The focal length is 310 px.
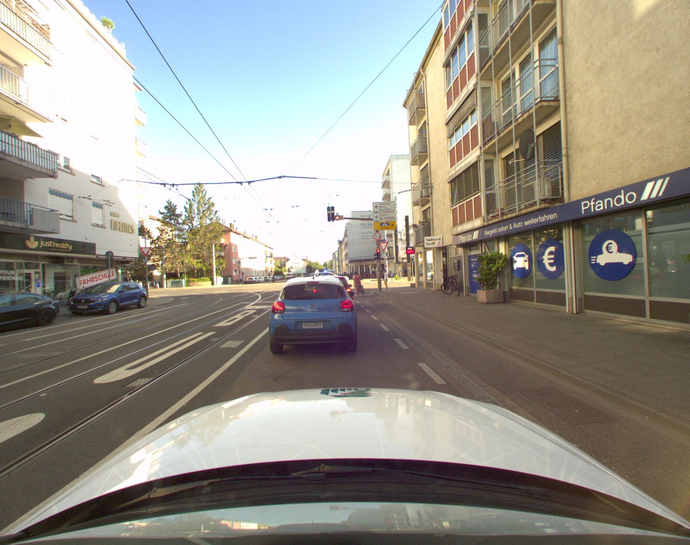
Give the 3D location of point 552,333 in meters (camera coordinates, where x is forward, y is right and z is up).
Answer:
(6.24, 4.15, -1.21)

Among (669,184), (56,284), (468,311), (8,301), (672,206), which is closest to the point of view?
(669,184)

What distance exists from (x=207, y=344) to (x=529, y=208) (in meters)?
9.47

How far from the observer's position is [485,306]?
10.7 metres

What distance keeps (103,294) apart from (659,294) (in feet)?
66.3

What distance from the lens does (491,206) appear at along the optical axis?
11.3m

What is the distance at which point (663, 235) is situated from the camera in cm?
614

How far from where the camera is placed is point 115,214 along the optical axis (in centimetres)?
2156

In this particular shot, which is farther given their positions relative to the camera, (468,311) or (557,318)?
(468,311)

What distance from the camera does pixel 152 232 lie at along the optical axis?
65.3 meters

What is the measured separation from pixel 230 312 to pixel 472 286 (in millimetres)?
10952

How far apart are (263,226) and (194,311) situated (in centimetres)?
3824

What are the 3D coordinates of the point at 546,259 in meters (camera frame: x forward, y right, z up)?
(9.47, 6.13, 0.39)

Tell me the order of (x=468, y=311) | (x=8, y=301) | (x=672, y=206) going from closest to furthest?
(x=672, y=206) → (x=468, y=311) → (x=8, y=301)

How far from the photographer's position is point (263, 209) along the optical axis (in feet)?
59.8

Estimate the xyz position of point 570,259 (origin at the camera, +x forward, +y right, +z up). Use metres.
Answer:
(8.28, 6.01, 0.35)

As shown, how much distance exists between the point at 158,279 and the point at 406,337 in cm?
7268

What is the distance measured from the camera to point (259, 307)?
1463 cm

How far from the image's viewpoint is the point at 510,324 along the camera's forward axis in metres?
7.50

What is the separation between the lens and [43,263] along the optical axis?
1716 cm

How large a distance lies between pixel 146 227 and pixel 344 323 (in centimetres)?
7171

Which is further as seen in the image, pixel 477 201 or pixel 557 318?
pixel 477 201

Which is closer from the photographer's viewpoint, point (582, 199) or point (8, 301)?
point (582, 199)
